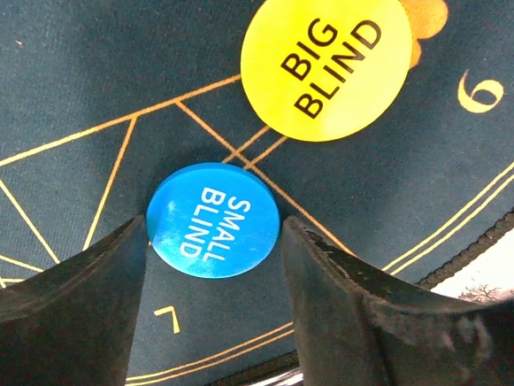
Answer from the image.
The blue disc @ column 212, row 213 is roughly 4.9 cm across.
Weighing the yellow disc @ column 327, row 42 against the blue disc @ column 212, row 213 for camera distance, the nearer is the yellow disc.
